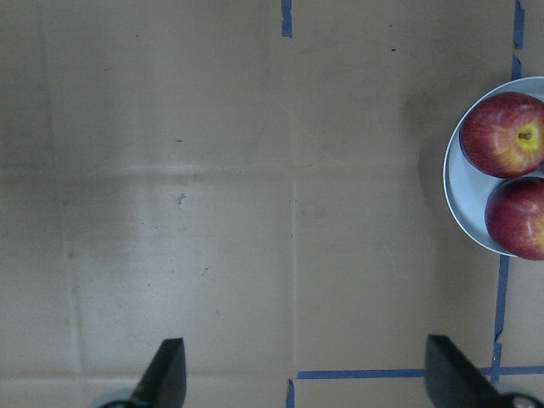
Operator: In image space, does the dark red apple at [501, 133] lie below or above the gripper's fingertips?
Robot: Above.
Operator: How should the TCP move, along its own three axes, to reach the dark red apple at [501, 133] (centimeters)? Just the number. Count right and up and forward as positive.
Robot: 18.4, 10.0, 19.4
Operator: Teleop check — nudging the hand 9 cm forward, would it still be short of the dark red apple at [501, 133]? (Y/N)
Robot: Y.
